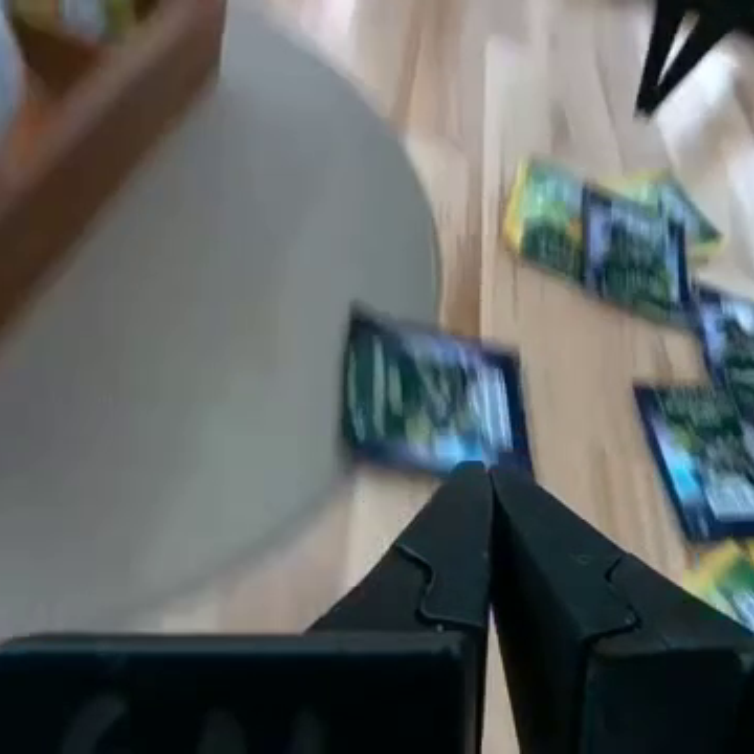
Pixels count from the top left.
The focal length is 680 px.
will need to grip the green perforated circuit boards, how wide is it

Not in this picture

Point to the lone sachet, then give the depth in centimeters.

<432, 398>, 25.8 cm

